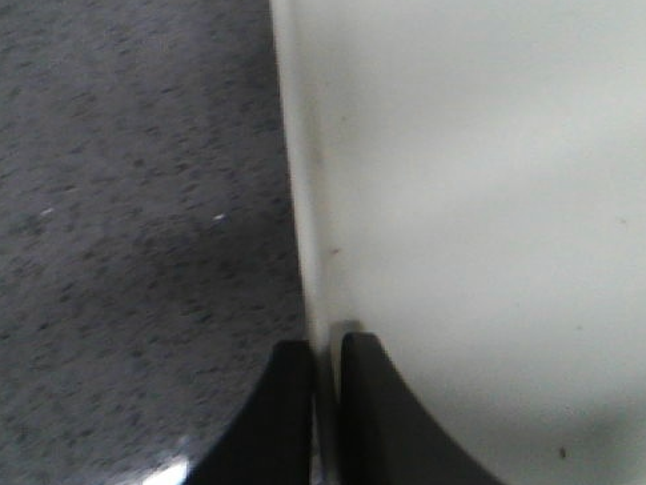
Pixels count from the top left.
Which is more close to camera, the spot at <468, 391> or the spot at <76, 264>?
the spot at <468, 391>

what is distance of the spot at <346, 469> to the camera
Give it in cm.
roughly 10.3 centimeters

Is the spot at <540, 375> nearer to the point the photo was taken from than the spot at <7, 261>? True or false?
true

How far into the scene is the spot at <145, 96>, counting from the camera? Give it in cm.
roughly 23.7 centimeters

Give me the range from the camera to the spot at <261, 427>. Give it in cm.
roughly 8.6 centimeters

